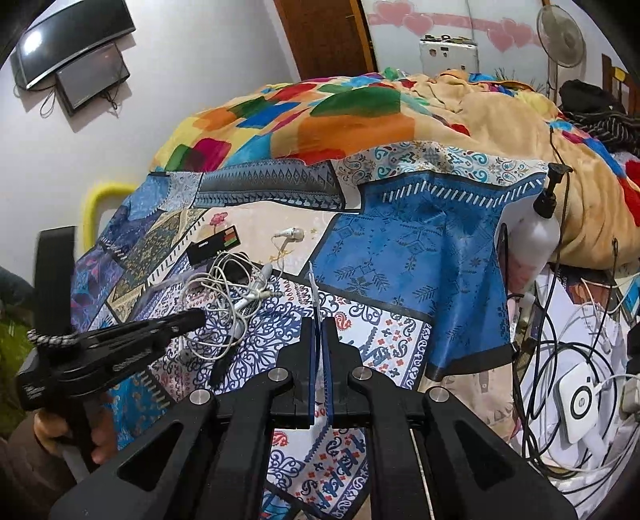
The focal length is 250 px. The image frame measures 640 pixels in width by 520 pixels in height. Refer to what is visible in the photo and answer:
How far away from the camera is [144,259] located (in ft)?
1.18

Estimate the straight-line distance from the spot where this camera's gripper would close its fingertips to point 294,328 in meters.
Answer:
0.08

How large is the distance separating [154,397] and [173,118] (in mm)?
1592

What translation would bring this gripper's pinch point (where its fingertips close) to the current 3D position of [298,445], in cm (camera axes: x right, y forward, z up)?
(-1.1, 1.3, -9.3)

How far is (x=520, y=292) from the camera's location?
212 millimetres

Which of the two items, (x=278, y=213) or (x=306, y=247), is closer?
(x=306, y=247)

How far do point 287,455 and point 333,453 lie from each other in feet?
0.11

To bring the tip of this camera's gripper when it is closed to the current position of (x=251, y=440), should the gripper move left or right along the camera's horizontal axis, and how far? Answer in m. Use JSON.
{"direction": "left", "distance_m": 0.017}

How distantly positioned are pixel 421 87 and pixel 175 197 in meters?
0.86

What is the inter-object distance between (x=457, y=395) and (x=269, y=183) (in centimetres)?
39.8

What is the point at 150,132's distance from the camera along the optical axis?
105.4 cm

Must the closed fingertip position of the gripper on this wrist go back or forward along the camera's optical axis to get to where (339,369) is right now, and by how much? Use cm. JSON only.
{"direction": "back", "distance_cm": 4.4}

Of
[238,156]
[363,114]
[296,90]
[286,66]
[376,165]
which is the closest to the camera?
[376,165]

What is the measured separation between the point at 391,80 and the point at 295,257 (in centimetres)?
85.7

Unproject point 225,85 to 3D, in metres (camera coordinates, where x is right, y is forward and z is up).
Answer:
(-0.672, 1.443, 1.379)

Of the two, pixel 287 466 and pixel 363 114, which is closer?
pixel 287 466

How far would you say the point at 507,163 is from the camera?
0.717 ft

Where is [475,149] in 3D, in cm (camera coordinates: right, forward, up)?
(21.4, 24.6, 15.2)

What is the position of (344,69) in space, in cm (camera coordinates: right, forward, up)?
(33.0, 193.3, 199.5)

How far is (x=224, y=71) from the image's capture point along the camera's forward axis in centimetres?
138.5

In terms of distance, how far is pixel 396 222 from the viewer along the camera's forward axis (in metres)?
0.25

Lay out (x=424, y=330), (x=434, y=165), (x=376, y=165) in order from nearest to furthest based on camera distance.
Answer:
(x=424, y=330)
(x=434, y=165)
(x=376, y=165)

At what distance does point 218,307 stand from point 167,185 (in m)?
0.57

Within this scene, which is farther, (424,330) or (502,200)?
(502,200)

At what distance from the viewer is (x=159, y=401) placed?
18.7 centimetres

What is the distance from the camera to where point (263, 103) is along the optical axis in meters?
0.68

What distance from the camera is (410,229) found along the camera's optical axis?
236 mm
